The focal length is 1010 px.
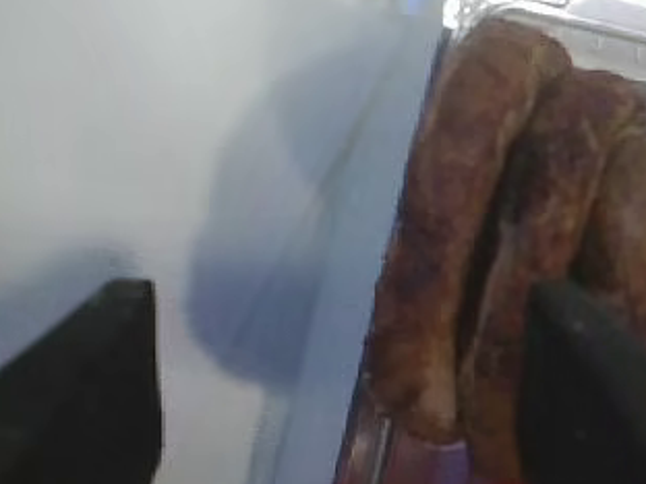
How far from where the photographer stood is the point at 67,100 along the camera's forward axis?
233mm

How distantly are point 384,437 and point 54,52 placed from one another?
4.47 inches

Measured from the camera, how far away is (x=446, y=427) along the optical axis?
7.33 inches

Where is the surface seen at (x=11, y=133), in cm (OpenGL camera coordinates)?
(-7.1, 2.5, -23.3)

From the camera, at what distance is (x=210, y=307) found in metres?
0.25

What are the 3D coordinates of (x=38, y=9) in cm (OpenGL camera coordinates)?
(-6.5, 5.3, -22.9)

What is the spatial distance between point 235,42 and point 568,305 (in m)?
0.15

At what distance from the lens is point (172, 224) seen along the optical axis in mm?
242

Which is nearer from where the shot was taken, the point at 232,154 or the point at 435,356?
the point at 435,356

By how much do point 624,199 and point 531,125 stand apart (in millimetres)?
31

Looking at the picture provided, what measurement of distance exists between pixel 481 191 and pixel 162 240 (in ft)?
0.31

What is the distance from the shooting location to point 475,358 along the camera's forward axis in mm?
184

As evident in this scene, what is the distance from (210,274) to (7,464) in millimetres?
167

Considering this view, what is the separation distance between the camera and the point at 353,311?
0.24m

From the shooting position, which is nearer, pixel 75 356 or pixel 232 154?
pixel 75 356

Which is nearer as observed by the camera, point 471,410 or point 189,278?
point 471,410

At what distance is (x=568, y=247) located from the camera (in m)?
0.19

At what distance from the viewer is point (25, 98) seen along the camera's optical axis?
23.2 centimetres

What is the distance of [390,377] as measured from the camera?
180mm

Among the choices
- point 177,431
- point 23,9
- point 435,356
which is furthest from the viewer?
point 177,431

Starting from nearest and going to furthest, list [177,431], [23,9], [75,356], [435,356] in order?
1. [75,356]
2. [435,356]
3. [23,9]
4. [177,431]

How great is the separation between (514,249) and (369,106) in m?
0.07

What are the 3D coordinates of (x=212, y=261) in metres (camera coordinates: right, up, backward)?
(-0.027, -0.005, -0.245)
